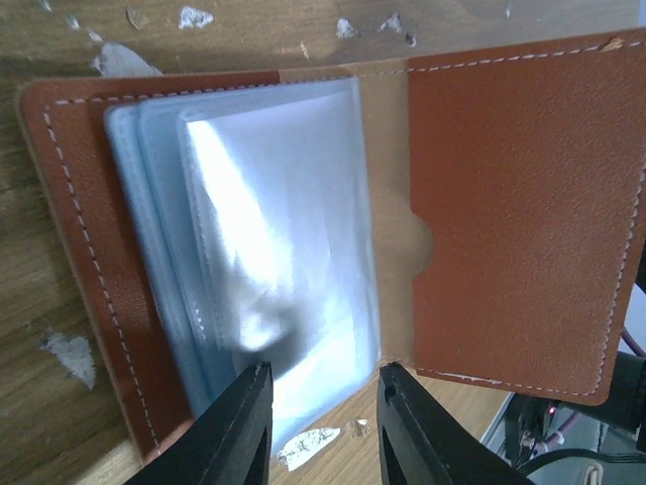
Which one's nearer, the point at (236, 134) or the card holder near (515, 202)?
Going with the point at (236, 134).
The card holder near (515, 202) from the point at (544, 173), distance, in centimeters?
Just about 1.0 centimeters.
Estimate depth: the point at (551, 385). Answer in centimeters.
12.2 centimeters from the camera.
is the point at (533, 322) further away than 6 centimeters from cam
yes
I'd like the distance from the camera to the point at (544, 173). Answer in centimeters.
It's 10.1 centimeters away.
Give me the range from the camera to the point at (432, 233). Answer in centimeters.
Roughly 12.1 centimeters.
